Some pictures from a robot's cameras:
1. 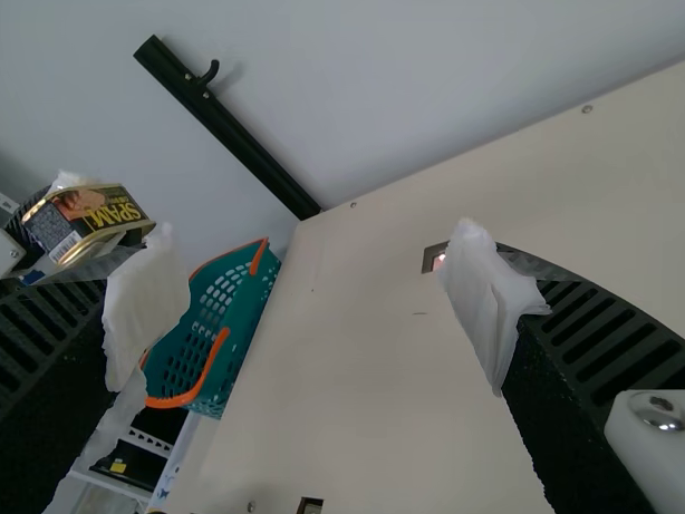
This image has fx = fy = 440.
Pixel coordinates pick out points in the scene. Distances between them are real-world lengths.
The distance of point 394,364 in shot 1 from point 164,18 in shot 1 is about 0.695 m.
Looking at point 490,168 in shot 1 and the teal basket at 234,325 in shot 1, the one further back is the teal basket at 234,325 in shot 1.
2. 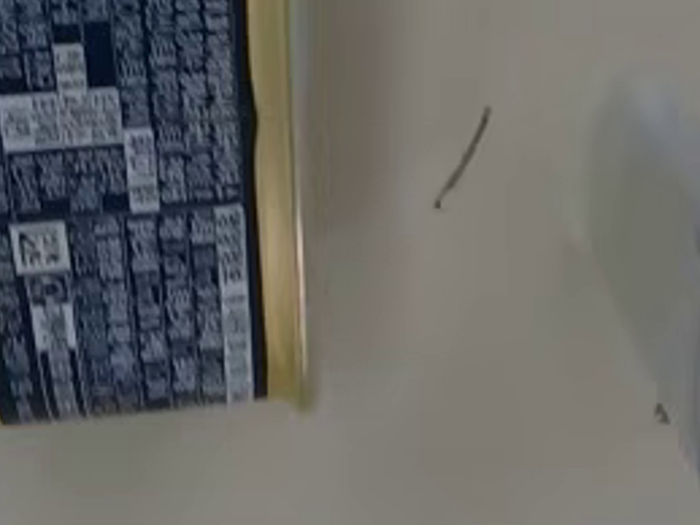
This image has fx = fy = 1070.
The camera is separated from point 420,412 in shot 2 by 0.235 m.
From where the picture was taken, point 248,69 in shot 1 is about 0.792 m away.
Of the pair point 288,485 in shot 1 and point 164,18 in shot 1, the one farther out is point 164,18 in shot 1.
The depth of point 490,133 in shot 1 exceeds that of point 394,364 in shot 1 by 0.191 m.
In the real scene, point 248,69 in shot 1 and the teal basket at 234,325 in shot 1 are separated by 0.468 m, point to point.
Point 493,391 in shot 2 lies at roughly 0.238 m from the camera.
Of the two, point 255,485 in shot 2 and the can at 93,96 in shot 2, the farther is point 255,485 in shot 2.
